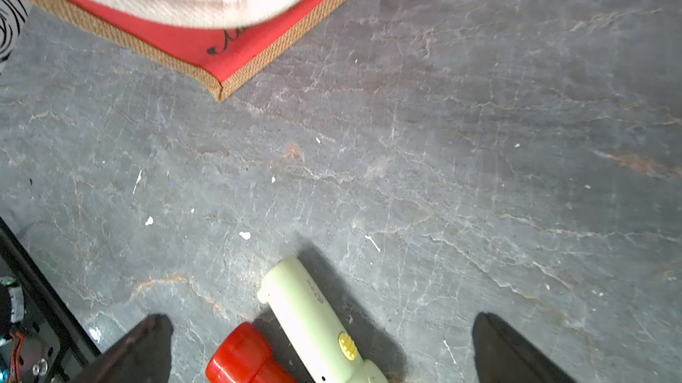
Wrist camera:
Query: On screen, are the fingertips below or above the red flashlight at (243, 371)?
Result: The fingertips appear above the red flashlight at (243, 371) in the image.
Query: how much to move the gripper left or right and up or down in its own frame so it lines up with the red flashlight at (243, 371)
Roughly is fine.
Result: It's 6 cm to the left and 15 cm down.
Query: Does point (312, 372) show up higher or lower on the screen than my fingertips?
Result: In the photo, point (312, 372) appears lower than the fingertips.
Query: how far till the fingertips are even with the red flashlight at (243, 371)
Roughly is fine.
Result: The red flashlight at (243, 371) is 7 cm ahead.
